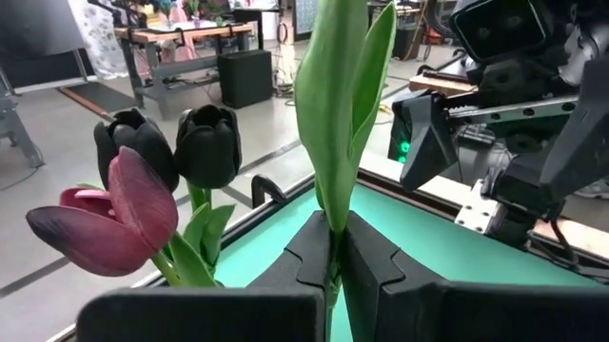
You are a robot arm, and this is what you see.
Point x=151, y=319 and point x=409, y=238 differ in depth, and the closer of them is point x=151, y=319.
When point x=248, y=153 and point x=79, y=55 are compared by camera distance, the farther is point x=79, y=55.
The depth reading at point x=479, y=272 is 47 centimetres.
